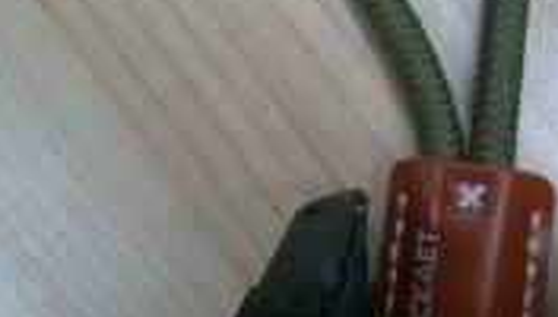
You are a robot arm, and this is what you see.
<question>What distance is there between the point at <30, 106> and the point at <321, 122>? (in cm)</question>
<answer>4.8</answer>
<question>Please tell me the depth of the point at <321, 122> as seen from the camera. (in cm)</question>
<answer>11.4</answer>
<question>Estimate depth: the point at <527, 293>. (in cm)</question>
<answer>9.4</answer>
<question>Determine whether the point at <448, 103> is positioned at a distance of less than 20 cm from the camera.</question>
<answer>Yes</answer>
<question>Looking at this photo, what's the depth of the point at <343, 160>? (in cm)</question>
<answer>11.3</answer>
